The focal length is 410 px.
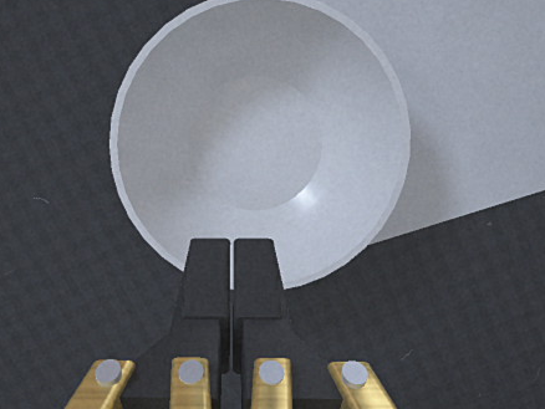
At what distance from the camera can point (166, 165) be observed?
7.22 inches

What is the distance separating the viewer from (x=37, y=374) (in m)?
0.213

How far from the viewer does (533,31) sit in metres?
0.201

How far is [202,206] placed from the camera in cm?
19.3

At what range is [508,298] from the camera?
0.755ft

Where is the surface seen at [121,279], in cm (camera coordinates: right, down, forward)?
(-7.8, 3.8, 20.6)

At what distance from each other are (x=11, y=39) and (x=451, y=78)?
0.672ft

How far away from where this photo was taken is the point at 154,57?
15.6 centimetres

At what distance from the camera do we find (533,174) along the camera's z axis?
21.6 centimetres

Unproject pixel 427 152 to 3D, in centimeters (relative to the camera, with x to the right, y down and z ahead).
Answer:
(7.4, -2.6, 20.8)

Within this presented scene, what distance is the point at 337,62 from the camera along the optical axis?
17.5 cm

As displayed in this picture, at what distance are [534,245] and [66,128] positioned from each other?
0.239 metres

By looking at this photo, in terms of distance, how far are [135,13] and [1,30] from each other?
0.062m

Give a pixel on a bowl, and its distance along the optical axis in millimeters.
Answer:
(261, 132), 193 millimeters
